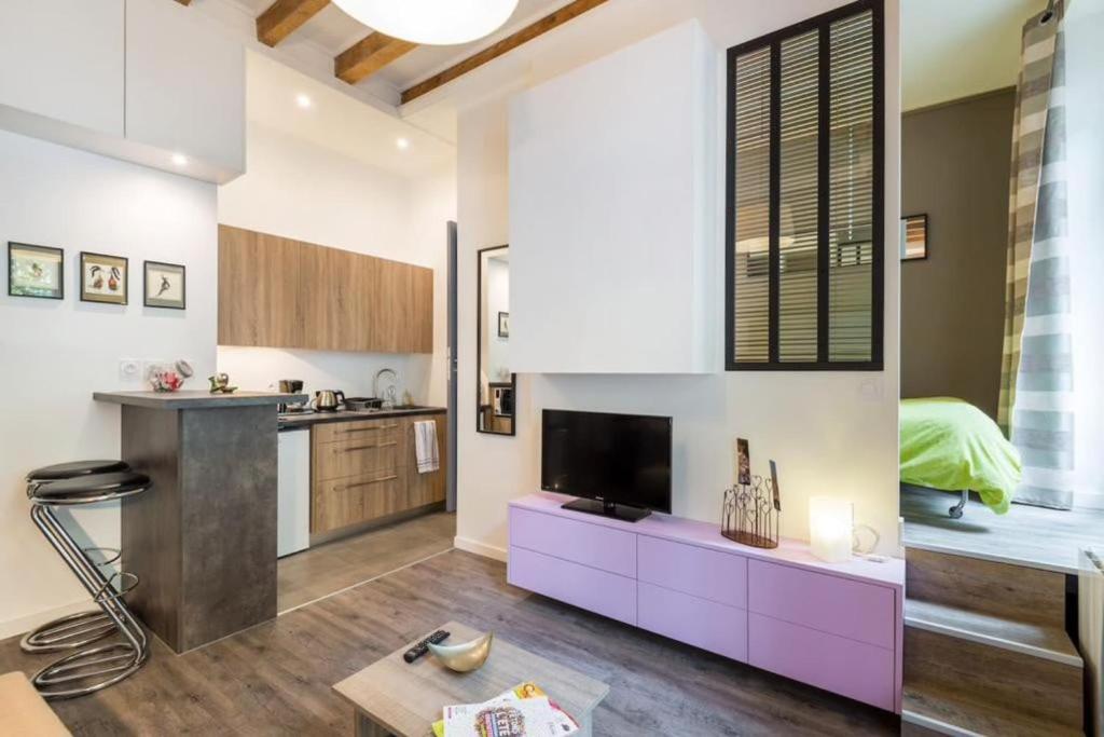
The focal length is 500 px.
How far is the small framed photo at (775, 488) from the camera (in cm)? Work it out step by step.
Edge pixels: (772, 460), (778, 511)
Real span parallel to the image plane ≈ 23.1 cm
Span in pixels = √((778 − 772)² + (511 − 460)²) = 51 px
Distance = focal length × real span / span in pixels = 500 × 23.1 / 51 = 226.5 cm
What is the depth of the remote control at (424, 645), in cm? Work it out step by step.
Edge pixels: (403, 660), (447, 631)
Real span parallel to the image plane ≈ 17.1 cm
Span in pixels = √((447 − 403)² + (660 − 631)²) = 53 px
Distance = focal length × real span / span in pixels = 500 × 17.1 / 53 = 161.3 cm
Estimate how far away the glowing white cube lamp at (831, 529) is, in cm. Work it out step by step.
Edge pixels: (831, 498), (831, 562)
Real span parallel to the image plane ≈ 26.5 cm
Span in pixels = 562 − 498 = 64 px
Distance = focal length × real span / span in pixels = 500 × 26.5 / 64 = 207.0 cm
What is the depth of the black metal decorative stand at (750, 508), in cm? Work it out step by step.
Edge pixels: (755, 475), (755, 547)
Real span parallel to the image plane ≈ 35.6 cm
Span in pixels = 547 − 475 = 72 px
Distance = focal length × real span / span in pixels = 500 × 35.6 / 72 = 247.2 cm
